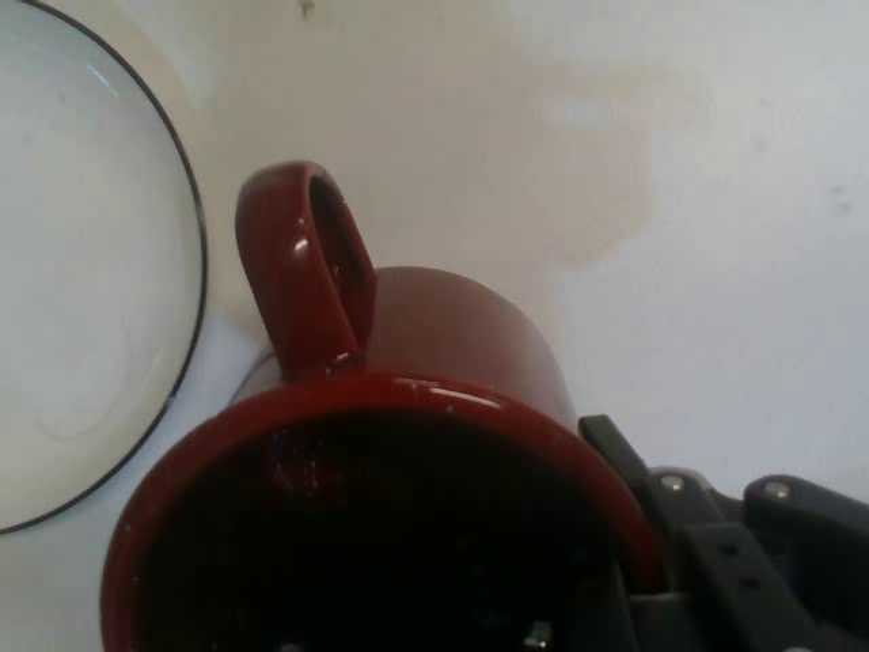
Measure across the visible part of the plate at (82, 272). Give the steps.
Physical size: about 15.5 cm
Edge pixels: (104, 42), (104, 482)
Size in the image = 482 - 42 = 440 px
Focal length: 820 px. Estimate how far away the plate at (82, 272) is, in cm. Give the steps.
Depth = focal length * physical size / size in the image = 820 * 15.5 / 440 = 28.9 cm
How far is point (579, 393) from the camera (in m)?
0.29
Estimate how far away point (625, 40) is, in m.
0.28
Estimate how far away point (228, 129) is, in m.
0.29
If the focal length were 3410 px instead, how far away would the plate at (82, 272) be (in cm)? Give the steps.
Depth = focal length * physical size / size in the image = 3410 * 15.5 / 440 = 120.1 cm
